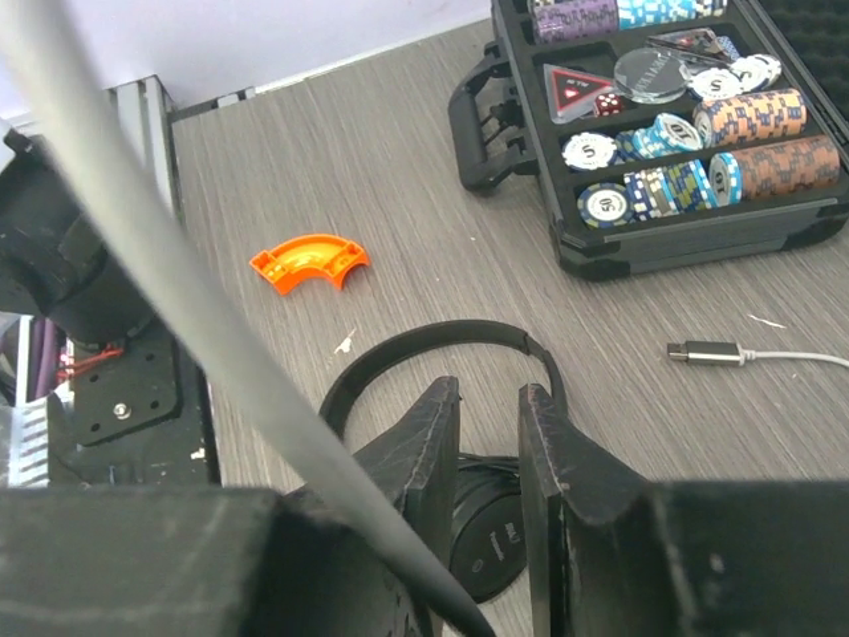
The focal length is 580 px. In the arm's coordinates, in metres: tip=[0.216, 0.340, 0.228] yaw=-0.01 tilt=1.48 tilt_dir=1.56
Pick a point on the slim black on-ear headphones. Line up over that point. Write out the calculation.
Slim black on-ear headphones: at (486, 550)
Going straight down, the gripper lands at: (514, 568)
Gap right in the image ≈ -0.013 m
Gap up in the image ≈ 0.000 m
Image right, in the arm's axes = (cos(yaw), sin(yaw)) = (cos(-0.01), sin(-0.01)) = (1.000, -0.010)
Image up, in the arm's axes = (-sin(yaw), cos(yaw)) = (0.010, 1.000)
Move = gap right × image right + gap up × image up = -0.013 × (1.000, -0.010) + 0.000 × (0.010, 1.000) = (-0.013, 0.000) m
Target = tip + move = (0.216, 0.340) + (-0.013, 0.000) = (0.203, 0.340) m
Distance to move = √((-0.013)² + 0.000²) = 0.013 m
Lined up before moving (within 0.02 m)? 0.013 < 0.02, so yes
